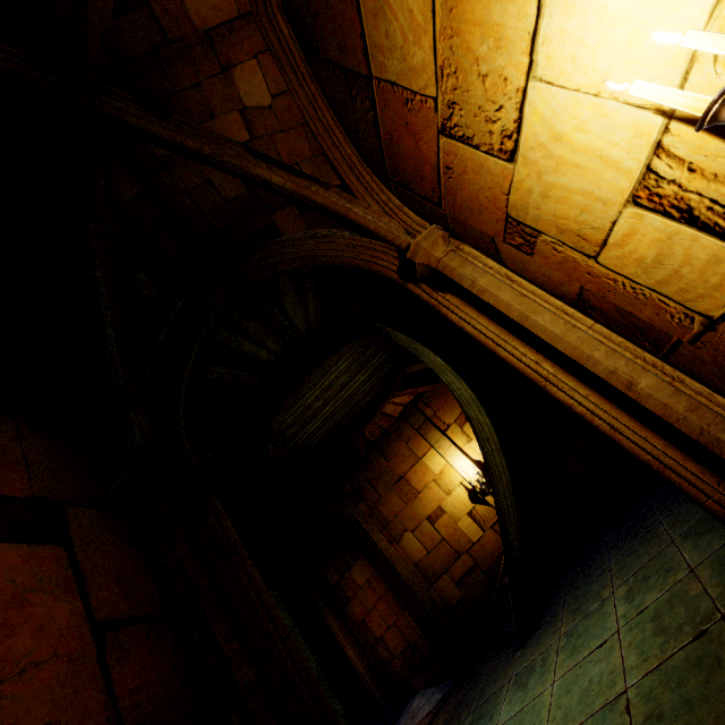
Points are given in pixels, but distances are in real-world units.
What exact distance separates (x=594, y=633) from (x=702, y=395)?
4367 millimetres

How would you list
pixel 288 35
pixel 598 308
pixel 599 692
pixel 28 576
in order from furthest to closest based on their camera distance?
pixel 599 692
pixel 288 35
pixel 598 308
pixel 28 576

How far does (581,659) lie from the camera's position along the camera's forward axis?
4516 mm

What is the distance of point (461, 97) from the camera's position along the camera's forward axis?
2129 millimetres

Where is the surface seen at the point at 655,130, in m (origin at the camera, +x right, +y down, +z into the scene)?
(1.22, -0.97, 1.52)

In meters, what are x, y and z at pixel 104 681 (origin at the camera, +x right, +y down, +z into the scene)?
(-1.17, 1.45, 1.65)

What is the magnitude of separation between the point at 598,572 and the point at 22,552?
26.1ft

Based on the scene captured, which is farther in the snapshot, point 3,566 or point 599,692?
point 599,692

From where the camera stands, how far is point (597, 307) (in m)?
2.42

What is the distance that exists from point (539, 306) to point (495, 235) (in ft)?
2.03

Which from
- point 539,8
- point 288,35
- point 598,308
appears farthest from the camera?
point 288,35

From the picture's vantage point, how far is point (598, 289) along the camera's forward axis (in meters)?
2.29

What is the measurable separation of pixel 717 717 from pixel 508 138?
402 centimetres

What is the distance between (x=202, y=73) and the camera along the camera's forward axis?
3045 millimetres

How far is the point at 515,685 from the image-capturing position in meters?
5.49

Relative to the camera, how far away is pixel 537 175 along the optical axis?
2082 mm

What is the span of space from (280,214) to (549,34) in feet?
9.29

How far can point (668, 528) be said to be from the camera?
5457 mm

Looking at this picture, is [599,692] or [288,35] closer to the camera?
[288,35]

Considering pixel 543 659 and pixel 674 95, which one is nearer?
pixel 674 95

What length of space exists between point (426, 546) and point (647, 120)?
1037 cm

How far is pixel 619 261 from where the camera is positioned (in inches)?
80.5

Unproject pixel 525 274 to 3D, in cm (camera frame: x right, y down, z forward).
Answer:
(125, -67, 278)
